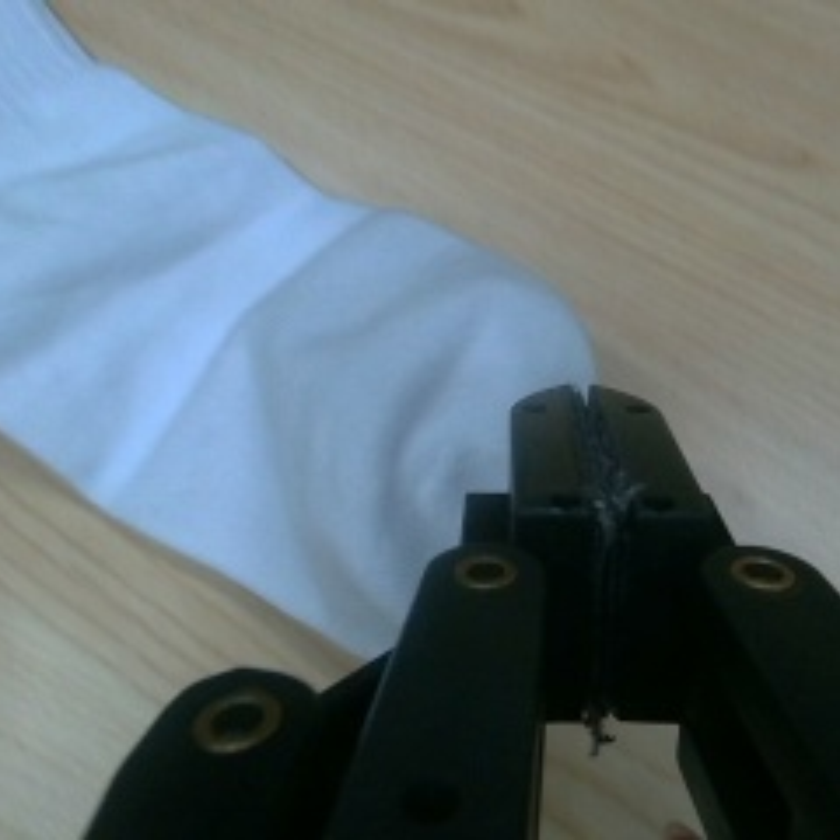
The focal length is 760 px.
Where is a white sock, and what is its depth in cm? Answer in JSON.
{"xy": [253, 351], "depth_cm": 15.1}
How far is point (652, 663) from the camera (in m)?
0.080
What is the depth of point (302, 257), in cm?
16.4
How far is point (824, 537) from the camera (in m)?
0.157
